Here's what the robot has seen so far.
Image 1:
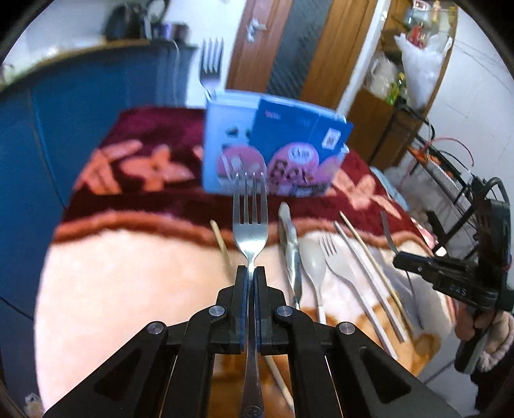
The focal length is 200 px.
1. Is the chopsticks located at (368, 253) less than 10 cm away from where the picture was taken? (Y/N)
N
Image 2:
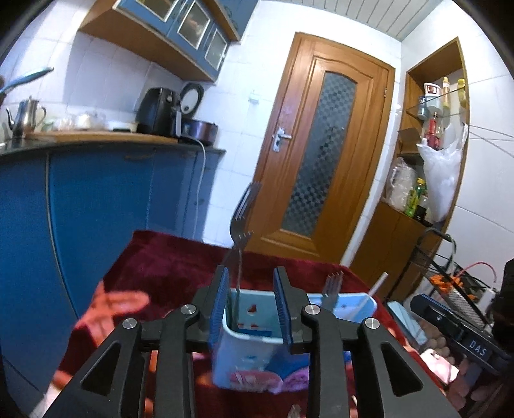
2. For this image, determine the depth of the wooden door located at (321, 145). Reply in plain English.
Approximately 126.9 cm.
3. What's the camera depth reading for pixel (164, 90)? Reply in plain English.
The camera is 81.1 cm from pixel (164, 90).
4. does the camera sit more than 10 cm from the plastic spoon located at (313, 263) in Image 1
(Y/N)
Y
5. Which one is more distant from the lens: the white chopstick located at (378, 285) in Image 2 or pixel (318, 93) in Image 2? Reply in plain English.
My answer is pixel (318, 93) in Image 2.
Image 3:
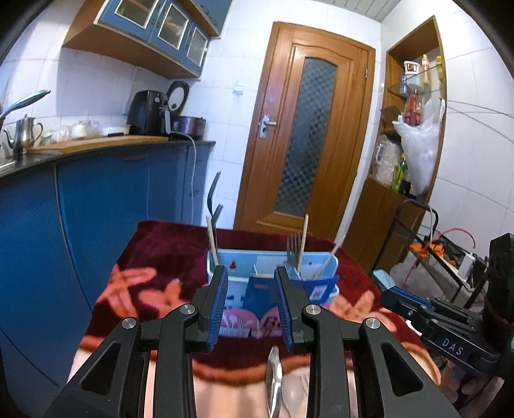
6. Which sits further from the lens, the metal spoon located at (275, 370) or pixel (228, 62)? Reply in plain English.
That would be pixel (228, 62).
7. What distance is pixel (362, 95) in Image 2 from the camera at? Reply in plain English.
Roughly 108.9 cm.
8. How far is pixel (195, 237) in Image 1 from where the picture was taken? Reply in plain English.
Roughly 18.3 cm.
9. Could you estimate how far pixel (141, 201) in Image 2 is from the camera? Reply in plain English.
Close to 70.8 cm.
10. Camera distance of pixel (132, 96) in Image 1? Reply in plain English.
Estimated at 62.8 cm.
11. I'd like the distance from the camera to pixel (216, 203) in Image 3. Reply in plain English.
Its depth is about 163.5 cm.
